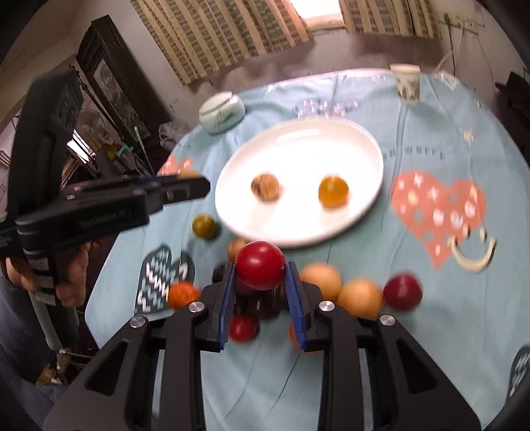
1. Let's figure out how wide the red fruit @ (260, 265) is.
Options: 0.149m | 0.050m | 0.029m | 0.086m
0.029m
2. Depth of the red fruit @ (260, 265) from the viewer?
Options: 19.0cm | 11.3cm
11.3cm
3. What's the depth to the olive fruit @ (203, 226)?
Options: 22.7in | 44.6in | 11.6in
11.6in
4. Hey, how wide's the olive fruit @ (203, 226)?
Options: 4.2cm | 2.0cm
4.2cm
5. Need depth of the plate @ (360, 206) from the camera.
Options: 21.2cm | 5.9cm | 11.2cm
21.2cm
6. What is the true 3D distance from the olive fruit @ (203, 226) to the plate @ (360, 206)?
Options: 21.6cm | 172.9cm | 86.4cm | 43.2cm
21.6cm
